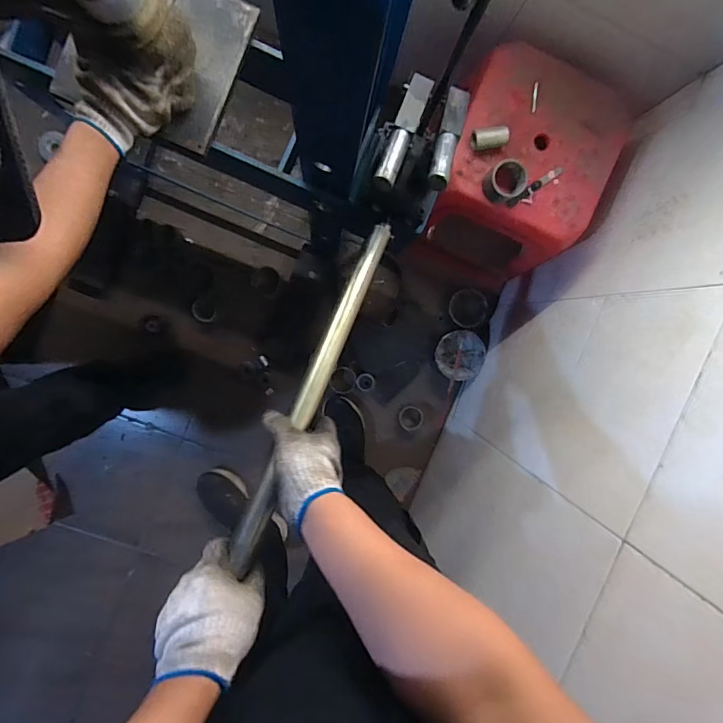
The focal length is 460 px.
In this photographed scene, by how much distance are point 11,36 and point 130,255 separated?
55.7cm

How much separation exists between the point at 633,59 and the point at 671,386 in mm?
548

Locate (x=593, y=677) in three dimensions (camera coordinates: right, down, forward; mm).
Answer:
(248, 339, 492)

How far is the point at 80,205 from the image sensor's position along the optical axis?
49.3 centimetres

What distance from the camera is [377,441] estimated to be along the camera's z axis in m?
1.222

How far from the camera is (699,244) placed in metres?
0.598

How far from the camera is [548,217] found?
0.763 m

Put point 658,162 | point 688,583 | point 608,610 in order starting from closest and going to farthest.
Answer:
point 688,583 < point 608,610 < point 658,162

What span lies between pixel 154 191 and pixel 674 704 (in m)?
1.257

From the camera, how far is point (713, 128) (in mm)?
656

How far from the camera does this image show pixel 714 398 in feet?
1.613

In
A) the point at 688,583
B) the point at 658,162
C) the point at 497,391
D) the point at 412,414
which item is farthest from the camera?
the point at 412,414

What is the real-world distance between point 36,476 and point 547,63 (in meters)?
1.366

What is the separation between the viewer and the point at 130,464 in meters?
1.189

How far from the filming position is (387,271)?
1156 millimetres

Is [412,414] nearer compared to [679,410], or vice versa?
[679,410]

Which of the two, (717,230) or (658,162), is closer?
(717,230)

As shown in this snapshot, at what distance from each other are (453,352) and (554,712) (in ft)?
2.986

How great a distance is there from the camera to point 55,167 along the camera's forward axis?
48.7 centimetres

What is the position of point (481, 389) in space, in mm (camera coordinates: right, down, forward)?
(282, 67, 1075)

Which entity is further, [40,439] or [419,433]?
[419,433]

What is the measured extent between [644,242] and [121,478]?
4.156ft

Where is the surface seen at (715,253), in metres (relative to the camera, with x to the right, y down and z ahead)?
(0.436, -0.134, 0.566)
